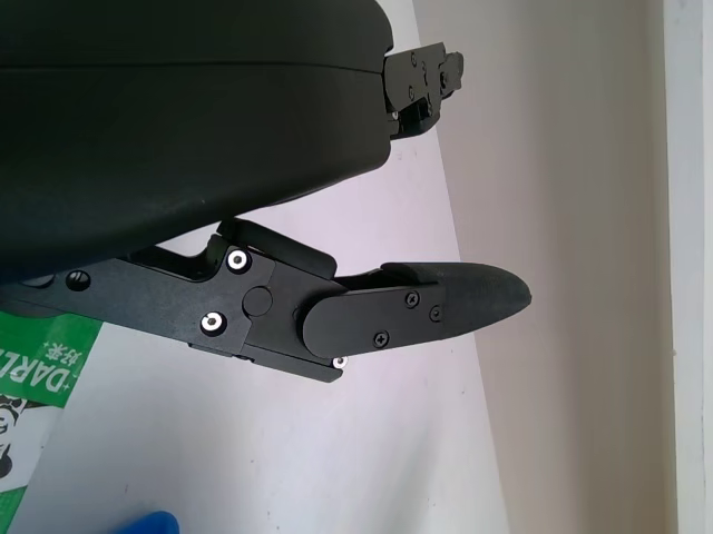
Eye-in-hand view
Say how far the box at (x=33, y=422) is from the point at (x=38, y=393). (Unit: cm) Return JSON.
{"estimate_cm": 0.7}
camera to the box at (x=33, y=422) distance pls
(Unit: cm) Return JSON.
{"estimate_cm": 11.3}
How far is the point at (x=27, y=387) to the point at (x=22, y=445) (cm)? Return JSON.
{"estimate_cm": 1.5}
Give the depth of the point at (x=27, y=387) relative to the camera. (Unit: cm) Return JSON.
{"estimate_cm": 11.1}
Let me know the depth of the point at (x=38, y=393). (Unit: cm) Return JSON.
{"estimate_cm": 11.3}
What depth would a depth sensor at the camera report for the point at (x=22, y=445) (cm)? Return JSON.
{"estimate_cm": 11.1}
